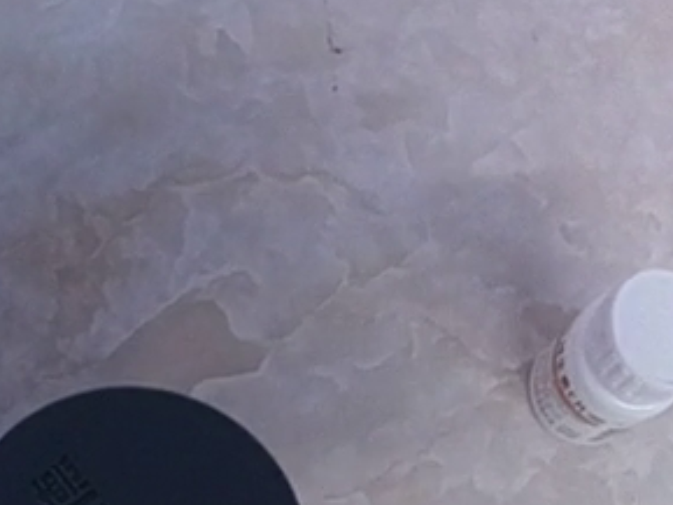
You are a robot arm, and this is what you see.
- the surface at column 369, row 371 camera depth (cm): 22.9
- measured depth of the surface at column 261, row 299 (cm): 23.5
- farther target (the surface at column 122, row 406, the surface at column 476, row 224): surface at column 476, row 224
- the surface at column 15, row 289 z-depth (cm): 22.8
